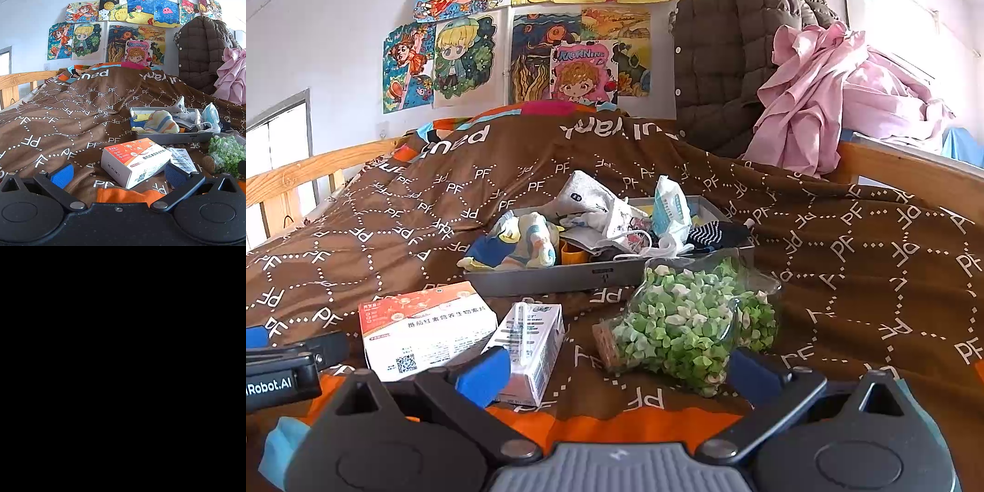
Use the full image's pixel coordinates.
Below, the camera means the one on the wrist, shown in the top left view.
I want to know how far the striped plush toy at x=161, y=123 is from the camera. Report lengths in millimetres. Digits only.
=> 409
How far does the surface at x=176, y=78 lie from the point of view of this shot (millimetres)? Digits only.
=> 788
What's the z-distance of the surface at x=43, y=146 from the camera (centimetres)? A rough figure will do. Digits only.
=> 23
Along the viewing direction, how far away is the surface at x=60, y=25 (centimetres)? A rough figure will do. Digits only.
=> 101
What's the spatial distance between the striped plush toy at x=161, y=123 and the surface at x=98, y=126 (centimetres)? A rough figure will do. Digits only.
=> 18
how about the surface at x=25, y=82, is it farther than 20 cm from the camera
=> yes
